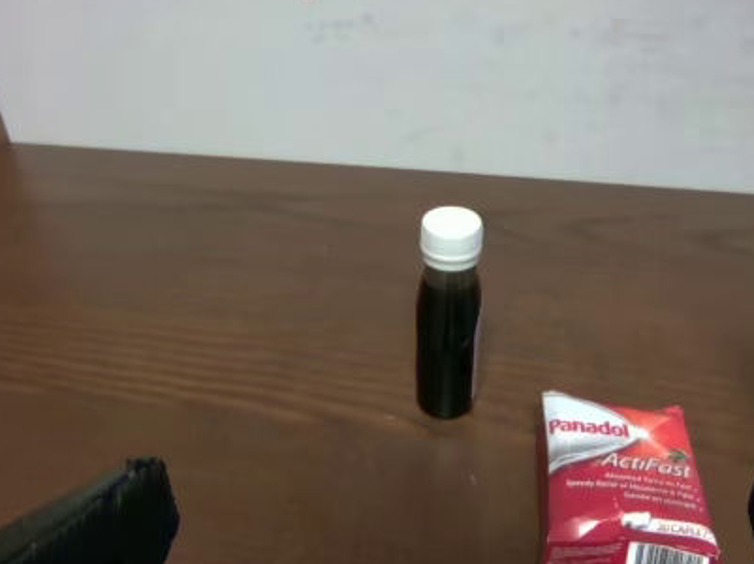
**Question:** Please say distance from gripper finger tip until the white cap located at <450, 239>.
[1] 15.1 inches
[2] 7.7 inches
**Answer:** [2] 7.7 inches

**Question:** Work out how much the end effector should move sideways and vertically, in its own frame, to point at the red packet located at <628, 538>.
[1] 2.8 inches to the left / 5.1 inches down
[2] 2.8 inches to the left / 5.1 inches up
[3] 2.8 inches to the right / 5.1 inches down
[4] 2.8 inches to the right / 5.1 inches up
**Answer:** [3] 2.8 inches to the right / 5.1 inches down

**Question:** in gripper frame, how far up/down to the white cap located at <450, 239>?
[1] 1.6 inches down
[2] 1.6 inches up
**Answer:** [1] 1.6 inches down

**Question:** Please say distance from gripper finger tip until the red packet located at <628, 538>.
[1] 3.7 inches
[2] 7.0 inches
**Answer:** [2] 7.0 inches

